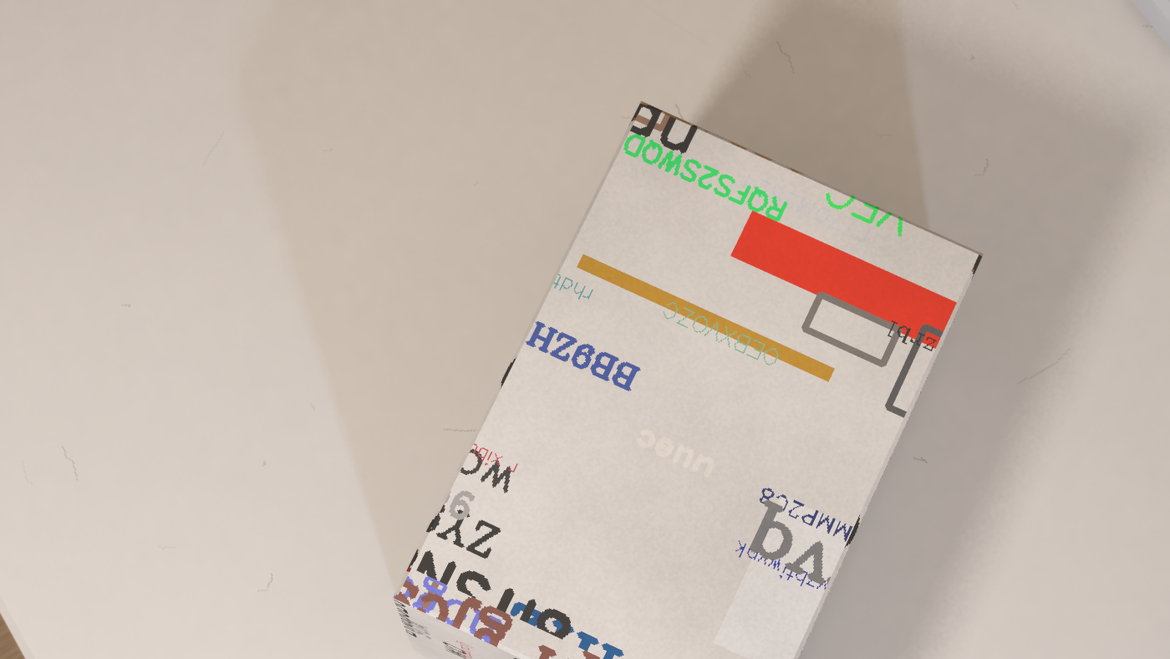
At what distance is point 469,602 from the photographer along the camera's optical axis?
553mm

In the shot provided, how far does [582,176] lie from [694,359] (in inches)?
3.69

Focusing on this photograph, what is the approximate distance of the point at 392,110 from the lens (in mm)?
652

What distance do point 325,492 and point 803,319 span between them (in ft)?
0.406

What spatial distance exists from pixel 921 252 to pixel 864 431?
3.9 centimetres

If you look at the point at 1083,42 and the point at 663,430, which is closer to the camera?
the point at 663,430

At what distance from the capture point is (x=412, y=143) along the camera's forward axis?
2.132ft

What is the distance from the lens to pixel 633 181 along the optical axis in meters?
0.576

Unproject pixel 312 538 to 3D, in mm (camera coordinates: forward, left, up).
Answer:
(625, 60, -46)

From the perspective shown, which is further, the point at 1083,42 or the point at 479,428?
the point at 1083,42

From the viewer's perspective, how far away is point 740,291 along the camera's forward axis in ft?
1.870

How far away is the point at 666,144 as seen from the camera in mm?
579

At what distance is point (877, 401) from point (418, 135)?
0.142m

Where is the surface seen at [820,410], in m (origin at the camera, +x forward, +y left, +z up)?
(0.563, -0.047, -0.016)

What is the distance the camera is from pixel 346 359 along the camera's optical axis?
63.6 centimetres

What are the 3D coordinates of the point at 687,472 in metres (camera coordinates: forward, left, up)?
(0.560, -0.020, -0.028)

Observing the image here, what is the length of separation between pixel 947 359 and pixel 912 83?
6.6 centimetres

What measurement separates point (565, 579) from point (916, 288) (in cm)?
9.2

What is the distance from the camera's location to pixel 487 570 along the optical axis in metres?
0.555

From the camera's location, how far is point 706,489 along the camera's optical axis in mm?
559

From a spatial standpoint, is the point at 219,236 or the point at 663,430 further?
the point at 219,236
